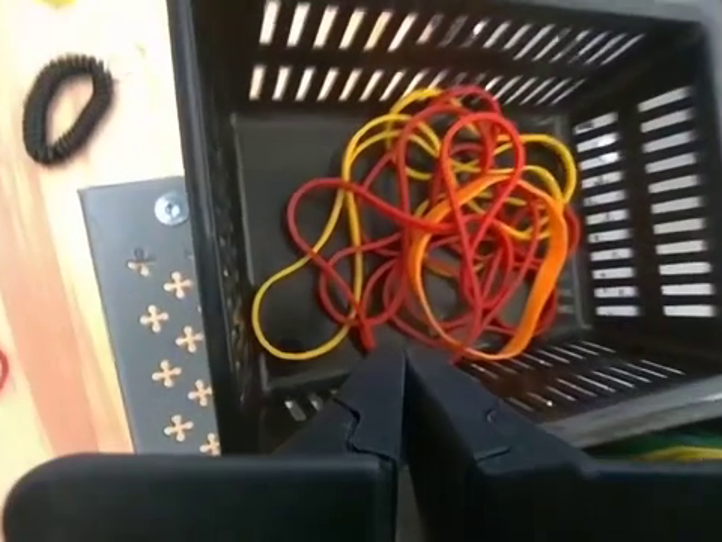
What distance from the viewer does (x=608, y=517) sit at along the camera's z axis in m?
0.036

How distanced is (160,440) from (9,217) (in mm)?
174

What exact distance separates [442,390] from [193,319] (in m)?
0.085

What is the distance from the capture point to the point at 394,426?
67mm

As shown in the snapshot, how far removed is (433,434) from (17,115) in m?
0.268

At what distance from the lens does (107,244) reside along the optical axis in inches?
5.16

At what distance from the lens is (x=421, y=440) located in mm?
84

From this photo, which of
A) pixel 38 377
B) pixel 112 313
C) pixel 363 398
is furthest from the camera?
pixel 38 377

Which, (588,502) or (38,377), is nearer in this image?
(588,502)

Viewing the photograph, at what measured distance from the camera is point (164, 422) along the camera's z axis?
0.134 m

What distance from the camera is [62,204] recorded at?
0.246m

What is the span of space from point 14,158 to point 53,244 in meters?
0.046

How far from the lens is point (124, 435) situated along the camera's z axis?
0.821 ft

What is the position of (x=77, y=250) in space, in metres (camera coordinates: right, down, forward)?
(-0.145, -0.010, 0.248)

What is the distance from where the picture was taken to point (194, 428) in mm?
136

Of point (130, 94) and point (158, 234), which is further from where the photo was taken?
point (130, 94)

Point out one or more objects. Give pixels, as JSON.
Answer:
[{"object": "black basket", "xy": [667, 197]}]

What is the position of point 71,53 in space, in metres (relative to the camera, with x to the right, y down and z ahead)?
(-0.151, -0.113, 0.251)
